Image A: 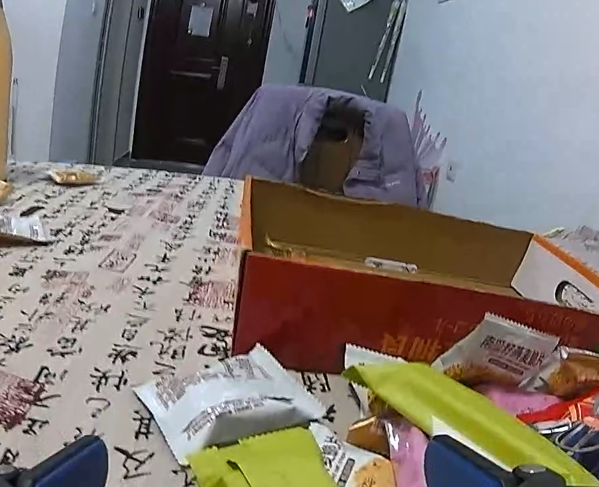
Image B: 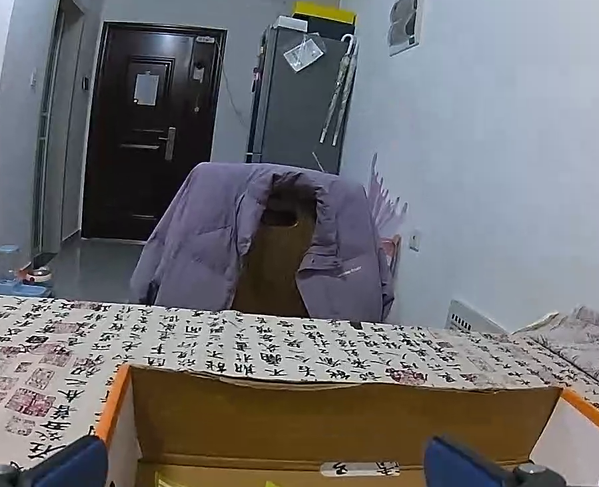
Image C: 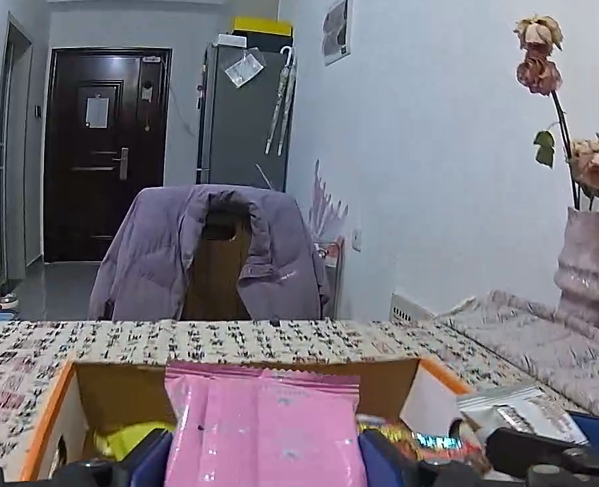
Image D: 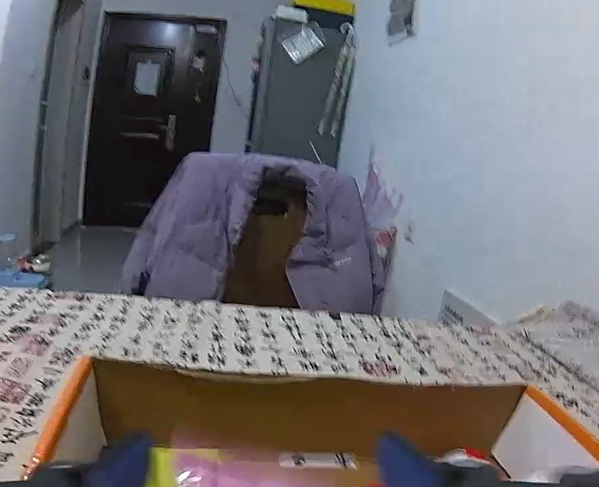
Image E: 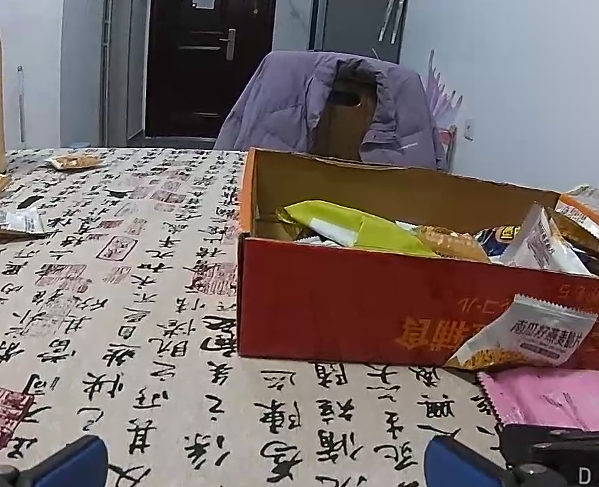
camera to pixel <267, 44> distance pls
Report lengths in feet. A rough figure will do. About 15 feet.
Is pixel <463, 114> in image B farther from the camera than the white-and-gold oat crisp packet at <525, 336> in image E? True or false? True.
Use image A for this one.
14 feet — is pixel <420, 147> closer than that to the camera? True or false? True.
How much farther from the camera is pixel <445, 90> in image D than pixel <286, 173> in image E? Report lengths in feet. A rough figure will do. 4 feet.
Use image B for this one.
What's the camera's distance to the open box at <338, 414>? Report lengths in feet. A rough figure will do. About 1 foot.
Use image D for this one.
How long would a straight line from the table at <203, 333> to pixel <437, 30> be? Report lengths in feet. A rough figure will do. About 6 feet.
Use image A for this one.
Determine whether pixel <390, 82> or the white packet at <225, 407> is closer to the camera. The white packet at <225, 407>.
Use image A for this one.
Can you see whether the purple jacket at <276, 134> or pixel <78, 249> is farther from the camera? The purple jacket at <276, 134>.
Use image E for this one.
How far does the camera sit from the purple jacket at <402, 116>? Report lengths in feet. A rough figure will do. About 4 feet.
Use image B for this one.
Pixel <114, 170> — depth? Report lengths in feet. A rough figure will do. About 15 feet.
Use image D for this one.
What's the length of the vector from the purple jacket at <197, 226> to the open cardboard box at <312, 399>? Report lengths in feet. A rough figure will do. About 3 feet.
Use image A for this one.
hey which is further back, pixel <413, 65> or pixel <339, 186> Pixel <413, 65>.
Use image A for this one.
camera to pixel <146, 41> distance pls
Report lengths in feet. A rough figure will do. About 15 feet.
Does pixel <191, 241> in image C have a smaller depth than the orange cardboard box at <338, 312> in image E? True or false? False.
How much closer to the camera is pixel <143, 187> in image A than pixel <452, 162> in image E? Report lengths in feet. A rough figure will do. 5 feet.
